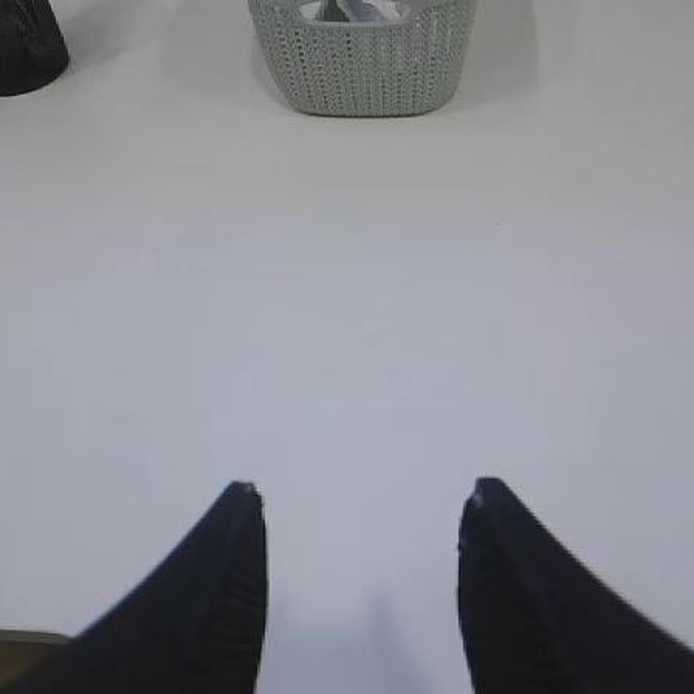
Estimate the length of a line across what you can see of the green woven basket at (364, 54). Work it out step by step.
True size ≈ 13.6 cm
Opposite edges: (264, 58), (465, 58)
Size in pixels = 465 - 264 = 201 px
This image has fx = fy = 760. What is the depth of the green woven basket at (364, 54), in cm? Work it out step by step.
Distance = focal length × true size / size in pixels = 760 × 13.6 / 201 = 51.4 cm
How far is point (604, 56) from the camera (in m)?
0.56
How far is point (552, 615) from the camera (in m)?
0.08
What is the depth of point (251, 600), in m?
0.10
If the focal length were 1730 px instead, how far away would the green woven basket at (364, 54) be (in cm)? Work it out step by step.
Distance = focal length × true size / size in pixels = 1730 × 13.6 / 201 = 117.1 cm
